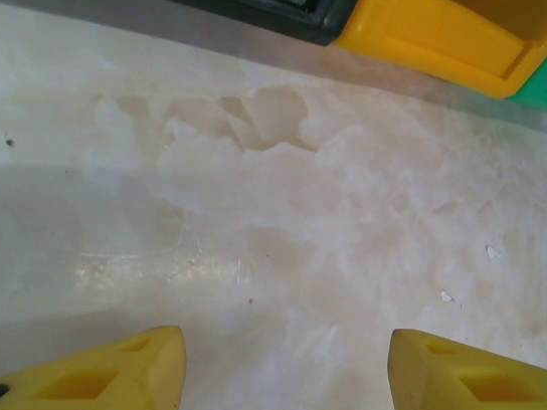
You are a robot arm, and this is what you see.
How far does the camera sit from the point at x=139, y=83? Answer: approx. 0.131 metres
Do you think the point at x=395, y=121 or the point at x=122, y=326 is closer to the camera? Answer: the point at x=122, y=326
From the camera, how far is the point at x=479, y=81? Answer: approx. 0.185 metres
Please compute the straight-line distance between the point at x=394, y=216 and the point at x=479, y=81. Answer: approx. 0.076 metres
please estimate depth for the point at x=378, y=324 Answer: approx. 0.173 metres
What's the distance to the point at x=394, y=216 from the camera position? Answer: approx. 0.188 metres
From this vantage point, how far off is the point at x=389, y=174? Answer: approx. 0.190 metres
